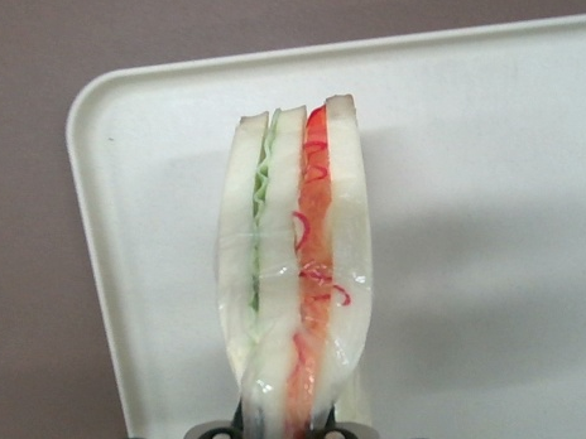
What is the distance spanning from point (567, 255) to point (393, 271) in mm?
98

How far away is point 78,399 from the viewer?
0.953ft

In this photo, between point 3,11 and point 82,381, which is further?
point 82,381

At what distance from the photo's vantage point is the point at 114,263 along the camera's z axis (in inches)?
10.78

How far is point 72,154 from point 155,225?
54 millimetres

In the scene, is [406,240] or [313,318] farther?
[406,240]

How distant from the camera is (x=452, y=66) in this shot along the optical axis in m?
0.25

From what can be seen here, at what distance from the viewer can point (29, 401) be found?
29.3 centimetres

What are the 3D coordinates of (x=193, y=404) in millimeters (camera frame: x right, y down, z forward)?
(-57, 108, 284)

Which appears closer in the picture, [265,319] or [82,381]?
[265,319]

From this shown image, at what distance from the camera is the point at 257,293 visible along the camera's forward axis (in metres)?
0.14

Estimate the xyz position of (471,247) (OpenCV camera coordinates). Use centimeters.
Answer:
(9.8, 1.6, 26.3)

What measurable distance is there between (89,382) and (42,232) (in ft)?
0.30

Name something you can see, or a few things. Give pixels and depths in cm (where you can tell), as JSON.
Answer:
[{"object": "cream tray", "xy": [579, 187], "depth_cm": 25.5}, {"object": "clear-wrapped sandwich", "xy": [294, 275]}]

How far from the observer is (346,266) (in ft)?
0.47

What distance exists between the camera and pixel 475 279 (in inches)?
10.42

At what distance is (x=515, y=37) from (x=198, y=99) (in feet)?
0.55

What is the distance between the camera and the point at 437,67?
9.92 inches
